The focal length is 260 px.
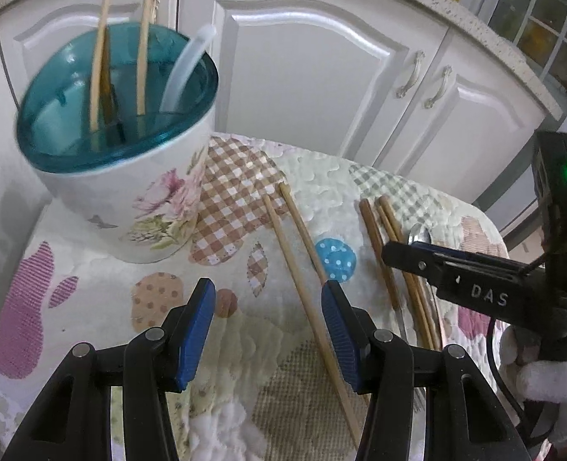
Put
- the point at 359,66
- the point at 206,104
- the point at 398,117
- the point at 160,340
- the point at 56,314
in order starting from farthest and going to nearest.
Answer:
the point at 398,117 > the point at 359,66 > the point at 56,314 > the point at 206,104 > the point at 160,340

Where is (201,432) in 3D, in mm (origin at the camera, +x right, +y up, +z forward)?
(-50, -129, 121)

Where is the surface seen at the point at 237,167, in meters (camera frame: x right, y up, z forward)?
(-0.044, 0.061, 0.245)

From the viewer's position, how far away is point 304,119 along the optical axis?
0.467 m

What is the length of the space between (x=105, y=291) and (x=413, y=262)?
21.9cm

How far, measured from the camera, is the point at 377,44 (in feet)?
1.074

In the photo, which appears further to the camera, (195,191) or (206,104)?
(195,191)

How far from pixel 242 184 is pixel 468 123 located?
547 millimetres

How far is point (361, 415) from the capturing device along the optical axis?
0.147m

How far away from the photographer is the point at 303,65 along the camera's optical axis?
1.209ft

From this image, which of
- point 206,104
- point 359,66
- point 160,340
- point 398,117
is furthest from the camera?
point 398,117

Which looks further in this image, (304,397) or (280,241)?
(280,241)

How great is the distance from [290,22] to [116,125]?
0.337 meters

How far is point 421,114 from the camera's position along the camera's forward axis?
0.442 m

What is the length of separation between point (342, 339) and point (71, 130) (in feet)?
0.641

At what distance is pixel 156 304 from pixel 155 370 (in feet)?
0.371

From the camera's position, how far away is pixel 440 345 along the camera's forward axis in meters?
0.189

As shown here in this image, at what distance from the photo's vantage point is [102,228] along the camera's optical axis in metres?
0.117

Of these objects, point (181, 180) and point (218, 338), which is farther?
point (218, 338)

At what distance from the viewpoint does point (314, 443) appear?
13.1 centimetres

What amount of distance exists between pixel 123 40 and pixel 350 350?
0.216m

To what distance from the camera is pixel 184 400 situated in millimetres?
131

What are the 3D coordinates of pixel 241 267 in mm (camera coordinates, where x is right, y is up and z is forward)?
(-32, -28, 193)
